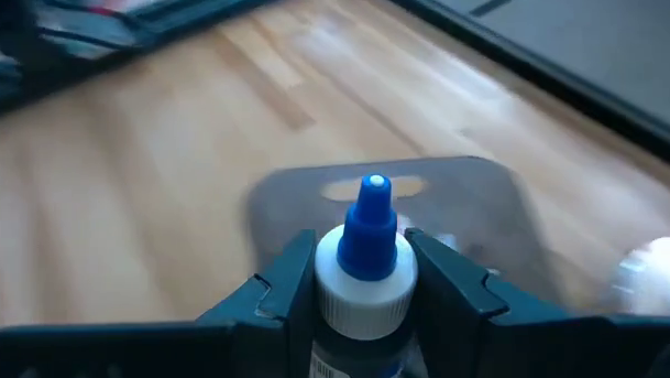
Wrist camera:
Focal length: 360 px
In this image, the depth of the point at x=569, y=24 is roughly 37cm.
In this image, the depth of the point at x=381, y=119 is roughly 32cm.
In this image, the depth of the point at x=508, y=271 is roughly 23cm.
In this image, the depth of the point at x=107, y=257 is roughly 26cm.
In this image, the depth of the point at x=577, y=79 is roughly 32cm.
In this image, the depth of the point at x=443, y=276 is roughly 8cm.
